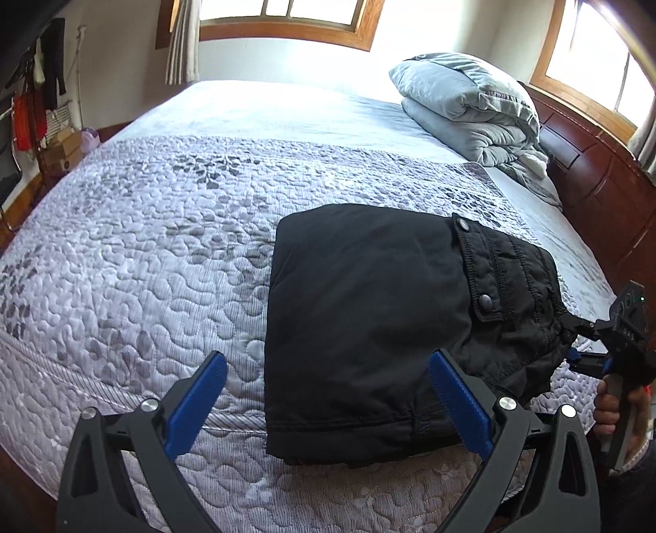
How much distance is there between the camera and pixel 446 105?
767mm

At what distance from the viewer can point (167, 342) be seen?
201mm

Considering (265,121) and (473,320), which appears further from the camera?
(265,121)

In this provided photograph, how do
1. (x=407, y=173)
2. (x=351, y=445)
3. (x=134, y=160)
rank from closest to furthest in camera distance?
1. (x=351, y=445)
2. (x=134, y=160)
3. (x=407, y=173)

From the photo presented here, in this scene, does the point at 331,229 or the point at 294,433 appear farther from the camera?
the point at 331,229

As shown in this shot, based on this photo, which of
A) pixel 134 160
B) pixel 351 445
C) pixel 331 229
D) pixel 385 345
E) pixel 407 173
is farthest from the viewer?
pixel 407 173

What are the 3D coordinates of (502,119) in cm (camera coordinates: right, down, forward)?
(78.2, -71.6, 75.3)

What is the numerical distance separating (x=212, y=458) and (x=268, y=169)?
486mm

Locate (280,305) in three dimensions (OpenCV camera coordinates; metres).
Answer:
(-0.038, 0.021, 0.200)

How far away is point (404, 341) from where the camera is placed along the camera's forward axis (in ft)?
0.562

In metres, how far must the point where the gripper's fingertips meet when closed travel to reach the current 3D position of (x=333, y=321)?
0.050

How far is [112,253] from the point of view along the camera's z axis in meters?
0.247

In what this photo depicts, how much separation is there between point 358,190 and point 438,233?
0.272 metres

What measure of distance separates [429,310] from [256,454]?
0.611 ft

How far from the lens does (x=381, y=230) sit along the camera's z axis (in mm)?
233

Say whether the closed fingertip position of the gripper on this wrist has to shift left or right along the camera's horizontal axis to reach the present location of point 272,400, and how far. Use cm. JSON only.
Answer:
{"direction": "left", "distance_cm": 3.8}

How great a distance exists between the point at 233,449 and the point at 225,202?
340 millimetres

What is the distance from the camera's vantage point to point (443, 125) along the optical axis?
2.818 feet

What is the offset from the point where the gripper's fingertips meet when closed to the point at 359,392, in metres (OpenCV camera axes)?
(0.021, 0.037, 0.018)

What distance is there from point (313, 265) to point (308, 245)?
23 millimetres

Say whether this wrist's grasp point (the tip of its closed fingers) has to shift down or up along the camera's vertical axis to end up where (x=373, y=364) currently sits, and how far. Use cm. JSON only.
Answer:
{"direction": "down", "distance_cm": 2.2}

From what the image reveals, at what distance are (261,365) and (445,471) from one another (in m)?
0.215

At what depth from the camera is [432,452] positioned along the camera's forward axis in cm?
19.0

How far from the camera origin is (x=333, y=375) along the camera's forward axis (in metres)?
0.156

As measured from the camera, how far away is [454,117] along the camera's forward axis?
0.791 metres

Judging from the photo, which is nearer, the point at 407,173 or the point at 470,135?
the point at 407,173

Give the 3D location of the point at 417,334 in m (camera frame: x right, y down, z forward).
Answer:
(0.066, 0.041, 0.175)
